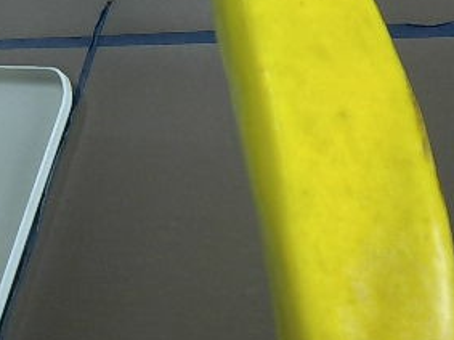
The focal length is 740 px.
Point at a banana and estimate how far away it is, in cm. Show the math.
Location: (352, 207)
Opposite edges: (252, 186), (430, 155)
Size in pixels = √((430 - 252)² + (186 - 155)²) = 181 px
Actual size ≈ 3.2 cm
Depth = focal length × actual size / size in pixels = 740 × 3.2 / 181 = 13.1 cm
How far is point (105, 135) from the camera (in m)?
0.569
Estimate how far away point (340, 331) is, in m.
0.116
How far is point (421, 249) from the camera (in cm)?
12.4
